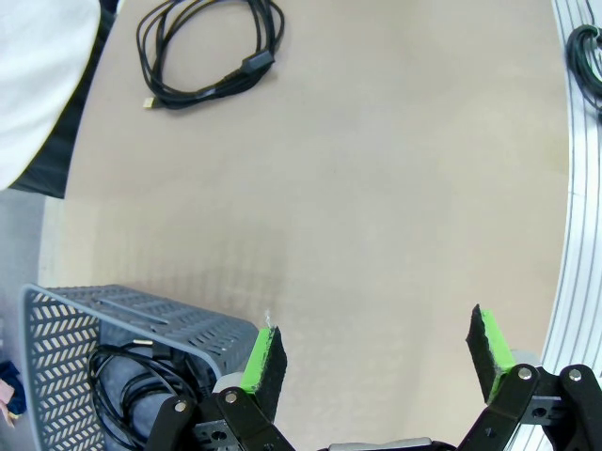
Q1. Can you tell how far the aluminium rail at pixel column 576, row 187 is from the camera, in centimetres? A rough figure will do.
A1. 28 centimetres.

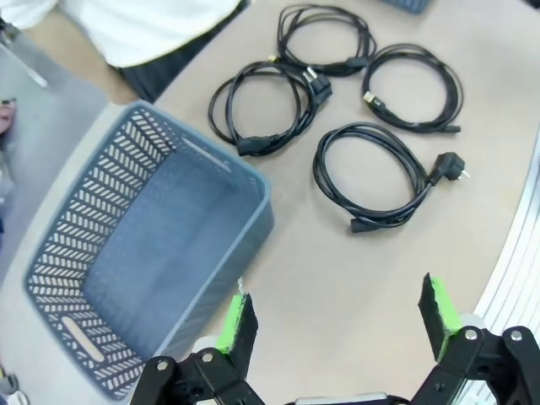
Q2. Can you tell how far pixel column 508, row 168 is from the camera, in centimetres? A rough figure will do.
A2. 38 centimetres.

